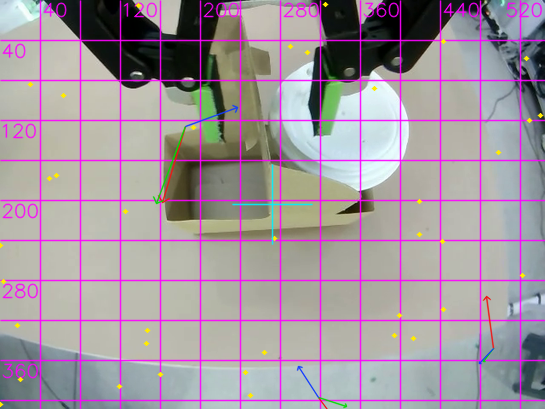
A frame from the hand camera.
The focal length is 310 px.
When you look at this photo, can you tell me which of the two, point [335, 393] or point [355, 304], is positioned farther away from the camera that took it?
point [335, 393]
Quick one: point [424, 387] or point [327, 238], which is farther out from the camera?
point [424, 387]
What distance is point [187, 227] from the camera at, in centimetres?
about 30.3 cm
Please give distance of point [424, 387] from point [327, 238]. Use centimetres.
about 120.4 cm
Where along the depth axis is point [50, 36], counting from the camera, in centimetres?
about 40.6 cm
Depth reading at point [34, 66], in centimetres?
about 39.4 cm
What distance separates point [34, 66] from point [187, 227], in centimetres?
about 44.2 cm
